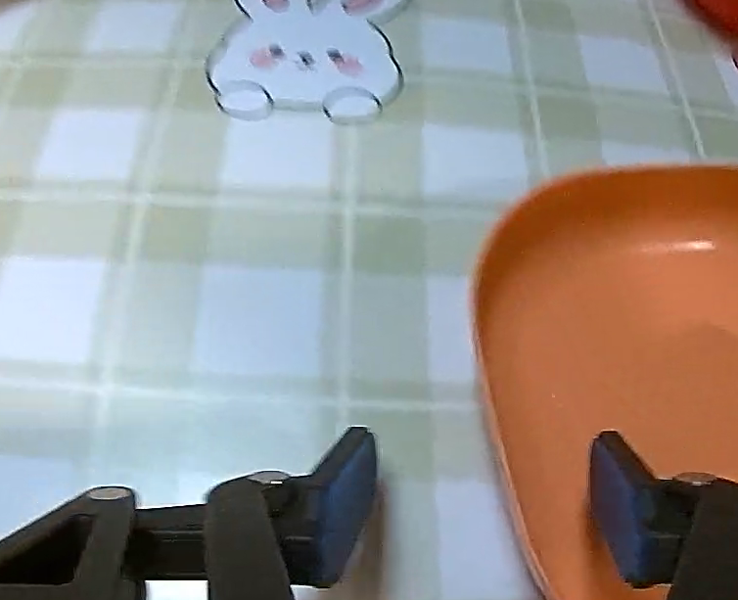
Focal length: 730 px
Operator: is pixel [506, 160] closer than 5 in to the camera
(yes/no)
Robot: No
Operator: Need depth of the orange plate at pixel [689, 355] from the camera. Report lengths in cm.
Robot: Roughly 19.1 cm from the viewpoint.
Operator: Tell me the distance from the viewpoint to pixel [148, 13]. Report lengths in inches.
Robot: Close to 9.8 in.
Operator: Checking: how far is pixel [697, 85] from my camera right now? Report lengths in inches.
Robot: It's roughly 10.4 in from the lens.
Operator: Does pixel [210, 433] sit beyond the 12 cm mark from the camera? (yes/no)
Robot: Yes
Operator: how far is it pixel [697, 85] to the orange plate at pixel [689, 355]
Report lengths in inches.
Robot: roughly 5.2 in
